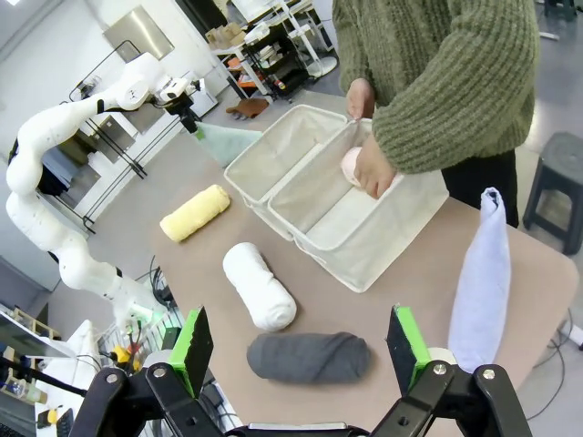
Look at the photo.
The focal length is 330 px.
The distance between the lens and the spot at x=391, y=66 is 53.0 cm.
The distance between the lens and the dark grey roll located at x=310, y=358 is 48.9 cm.
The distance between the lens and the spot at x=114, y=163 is 392.8 cm.
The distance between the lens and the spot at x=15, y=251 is 333.1 cm.
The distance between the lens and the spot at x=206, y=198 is 93.1 cm.
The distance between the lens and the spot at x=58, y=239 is 82.1 cm.
